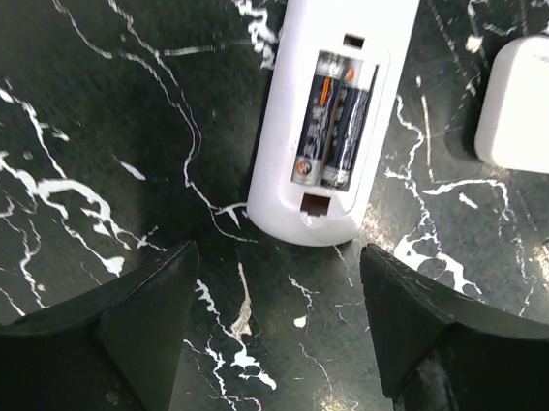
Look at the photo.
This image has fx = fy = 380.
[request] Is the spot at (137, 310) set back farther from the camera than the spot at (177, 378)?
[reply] No
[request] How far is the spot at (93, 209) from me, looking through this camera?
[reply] Approx. 14.7 centimeters
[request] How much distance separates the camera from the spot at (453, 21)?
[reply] Approx. 14.4 centimeters
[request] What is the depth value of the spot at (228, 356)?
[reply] Approx. 16.8 centimeters
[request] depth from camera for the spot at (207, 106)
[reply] Approx. 14.3 centimeters
